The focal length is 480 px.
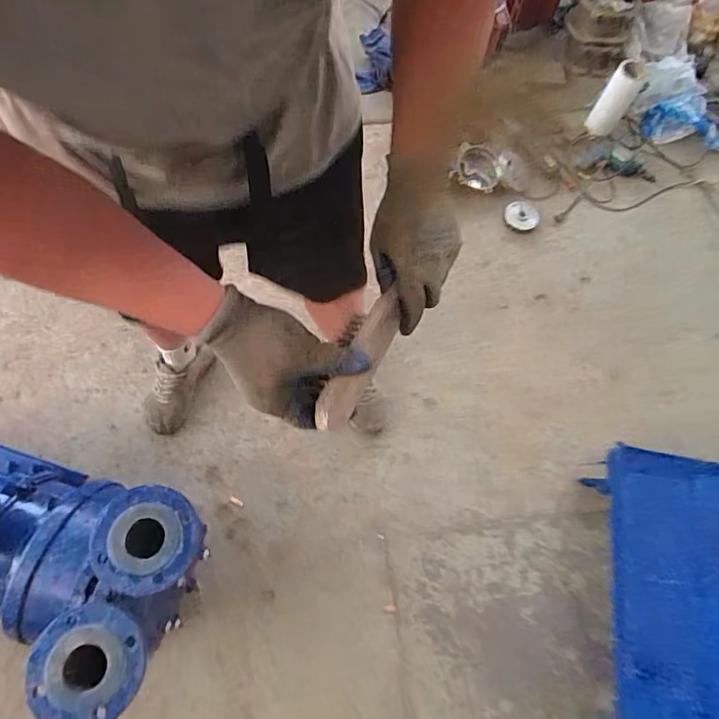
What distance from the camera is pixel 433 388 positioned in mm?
1351

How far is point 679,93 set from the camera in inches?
72.14

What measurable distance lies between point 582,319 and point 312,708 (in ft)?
4.16

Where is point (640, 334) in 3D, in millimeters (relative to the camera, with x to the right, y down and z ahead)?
(900, -79, 1534)

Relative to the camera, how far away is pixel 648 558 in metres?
1.04

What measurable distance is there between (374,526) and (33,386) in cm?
100.7

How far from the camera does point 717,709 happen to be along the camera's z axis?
93.9cm

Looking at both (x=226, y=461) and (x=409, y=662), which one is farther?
(x=226, y=461)

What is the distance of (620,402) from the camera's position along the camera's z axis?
4.645 feet

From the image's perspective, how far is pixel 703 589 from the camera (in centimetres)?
102.7

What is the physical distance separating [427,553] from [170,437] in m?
0.74

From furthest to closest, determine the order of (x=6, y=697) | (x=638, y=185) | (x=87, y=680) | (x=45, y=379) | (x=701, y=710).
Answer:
(x=638, y=185) → (x=45, y=379) → (x=6, y=697) → (x=701, y=710) → (x=87, y=680)

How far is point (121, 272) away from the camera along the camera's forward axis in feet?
1.25

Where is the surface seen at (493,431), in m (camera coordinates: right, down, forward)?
(0.375, 0.203, 1.343)

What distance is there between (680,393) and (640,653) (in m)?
0.83

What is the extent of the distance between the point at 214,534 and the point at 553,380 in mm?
1022

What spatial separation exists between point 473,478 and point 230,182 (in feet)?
3.31

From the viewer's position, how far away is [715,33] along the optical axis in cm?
200.4

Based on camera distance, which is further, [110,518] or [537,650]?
[537,650]

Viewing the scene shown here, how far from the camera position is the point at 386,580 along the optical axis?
1.17 metres

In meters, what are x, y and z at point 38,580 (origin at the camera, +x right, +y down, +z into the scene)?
(-0.570, 0.393, 0.853)

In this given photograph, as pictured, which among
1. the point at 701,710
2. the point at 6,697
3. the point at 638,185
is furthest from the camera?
the point at 638,185
